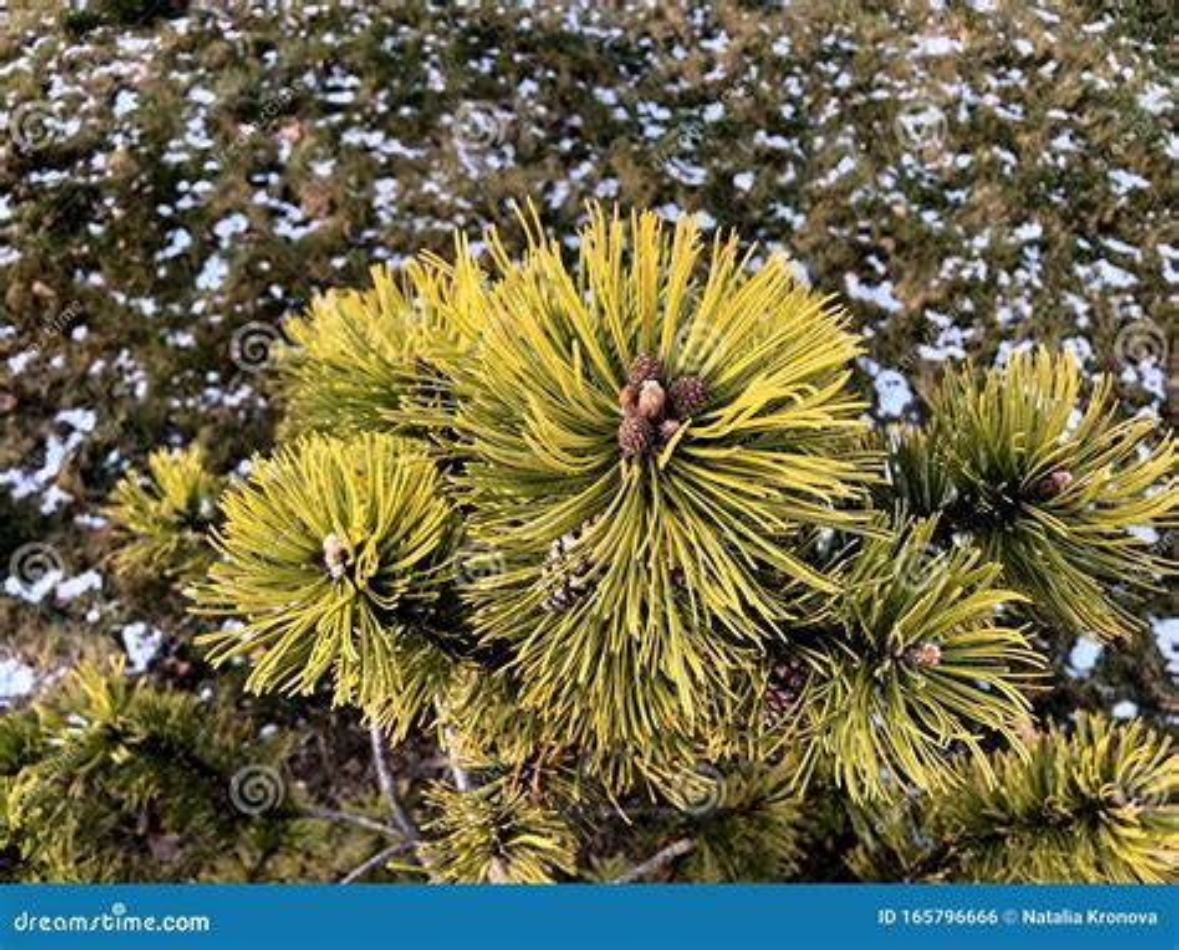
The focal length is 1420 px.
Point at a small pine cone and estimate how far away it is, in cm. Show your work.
Location: (568, 570)
Edges: (558, 613), (583, 523)
Size in pixels = √((583 − 558)² + (613 − 523)²) = 93 px
Physical size ≈ 2.5 cm
Distance from the camera = focal length × physical size / size in pixels = 1420 × 2.5 / 93 = 38.2 cm
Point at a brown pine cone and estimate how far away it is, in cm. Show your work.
Location: (784, 690)
Edges: (769, 727), (797, 657)
Size in pixels = √((797 − 769)² + (727 − 657)²) = 75 px
Physical size ≈ 2.2 cm
Distance from the camera = focal length × physical size / size in pixels = 1420 × 2.2 / 75 = 41.7 cm
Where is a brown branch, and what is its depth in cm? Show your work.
Location: (389, 784)
Edges: (369, 727), (409, 839)
Size in pixels = √((409 − 369)² + (839 − 727)²) = 119 px
Physical size ≈ 5.1 cm
Distance from the camera = focal length × physical size / size in pixels = 1420 × 5.1 / 119 = 60.9 cm
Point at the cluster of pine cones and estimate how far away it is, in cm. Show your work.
Location: (655, 406)
Edges: (625, 456), (685, 376)
Size in pixels = √((685 − 625)² + (456 − 376)²) = 100 px
Physical size ≈ 2.4 cm
Distance from the camera = focal length × physical size / size in pixels = 1420 × 2.4 / 100 = 34.1 cm
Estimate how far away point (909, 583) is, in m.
0.391
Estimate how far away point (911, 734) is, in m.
0.400
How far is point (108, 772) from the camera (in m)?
0.512
